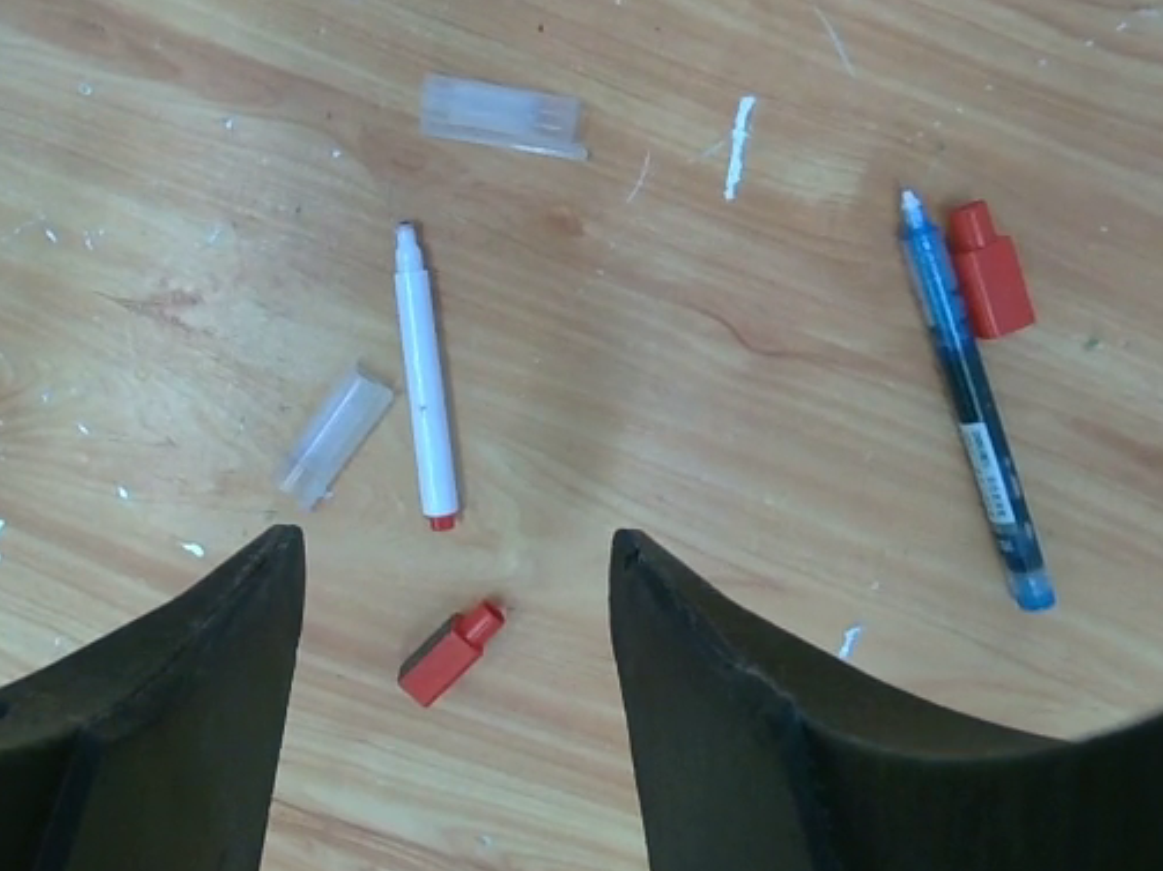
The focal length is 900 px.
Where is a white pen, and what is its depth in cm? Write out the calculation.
Location: (415, 294)
Edge pixels: (405, 222), (444, 529)
Span in pixels = √((444 − 405)² + (529 − 222)²) = 309 px
Real span ≈ 8.3 cm
Distance = focal length × real span ÷ span in pixels = 900 × 8.3 ÷ 309 = 24.2 cm
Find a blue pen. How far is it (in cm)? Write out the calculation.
Location: (956, 343)
Edge pixels: (907, 191), (1037, 608)
Span in pixels = √((1037 − 907)² + (608 − 191)²) = 437 px
Real span ≈ 11.9 cm
Distance = focal length × real span ÷ span in pixels = 900 × 11.9 ÷ 437 = 24.5 cm
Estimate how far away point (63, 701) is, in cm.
7.9
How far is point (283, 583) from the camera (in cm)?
13.2
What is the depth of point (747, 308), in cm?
23.9
